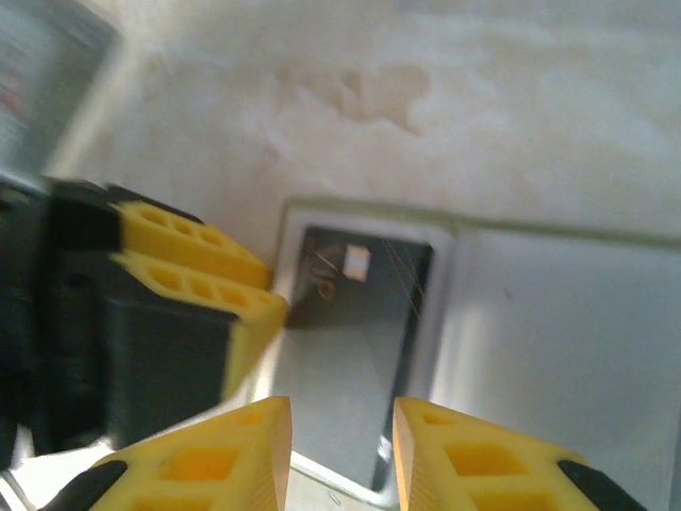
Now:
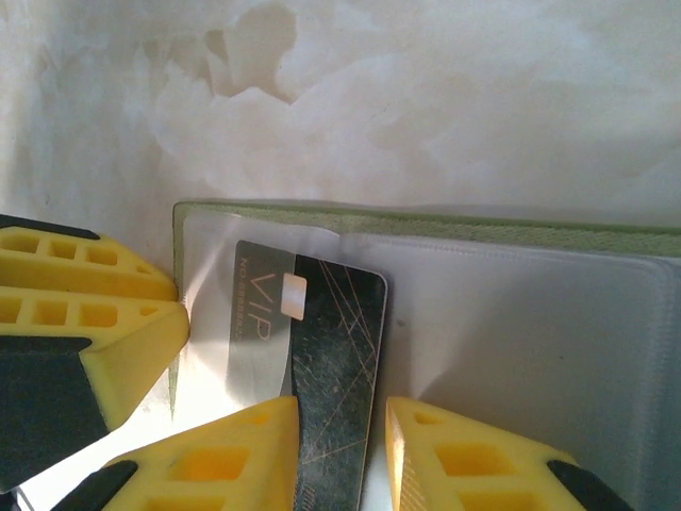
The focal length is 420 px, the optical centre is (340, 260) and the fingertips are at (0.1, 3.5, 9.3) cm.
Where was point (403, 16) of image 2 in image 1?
[522, 92]
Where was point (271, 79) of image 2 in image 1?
[403, 116]
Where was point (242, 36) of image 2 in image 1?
[378, 81]
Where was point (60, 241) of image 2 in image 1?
[179, 222]
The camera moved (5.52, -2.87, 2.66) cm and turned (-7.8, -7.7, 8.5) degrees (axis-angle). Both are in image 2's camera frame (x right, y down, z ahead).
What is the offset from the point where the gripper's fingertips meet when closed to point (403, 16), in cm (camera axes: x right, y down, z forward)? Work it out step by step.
Same point in image 1: (522, 92)
Lens distortion: small
Without the rotation = (522, 92) rotated by (7.8, 7.7, -8.5) degrees = (574, -28)
Parallax in x = 574 - 403 = 171 px
Pixels from centre = 574 - 340 = 234 px
Depth = (focal length · move right - pixels from centre · move ahead) / parallax = (420 · 5.52 - 234 · 2.66) / 171 = (2318.4 - 622.44) / 171 = 1695.96 / 171 = 9.9 cm
Right of the camera = (x - centre x) · depth / focal length = (403 - 340) · 9.9 / 420 = 1.5 cm
Down from the camera = (y - centre y) · depth / focal length = (16 - 260) · 9.9 / 420 = -5.8 cm
Offset = (right, down, depth) - fingertips = (1.5, -5.8, 9.9) - (0.1, 3.5, 9.3) = (1.4, -9.3, 0.6) cm
If I closed now, would that point be between the fingertips? no
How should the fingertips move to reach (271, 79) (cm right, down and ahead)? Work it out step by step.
Same point in image 1: (403, 116)
Lens distortion: small
Without the rotation = (403, 116) rotated by (7.8, 7.7, -8.5) degrees = (439, 31)
Parallax in x = 439 - 271 = 168 px
Pixels from centre = 439 - 340 = 99 px
Depth = (focal length · move right - pixels from centre · move ahead) / parallax = (420 · 5.52 - 99 · 2.66) / 168 = (2318.4 - 263.34) / 168 = 2055.06 / 168 = 12.2 cm
Right of the camera = (x - centre x) · depth / focal length = (271 - 340) · 12.2 / 420 = -2.0 cm
Down from the camera = (y - centre y) · depth / focal length = (79 - 260) · 12.2 / 420 = -5.3 cm
Offset = (right, down, depth) - fingertips = (-2.0, -5.3, 12.2) - (0.1, 3.5, 9.3) = (-2.1, -8.8, 2.9) cm
If I closed now, would that point be between the fingertips? no
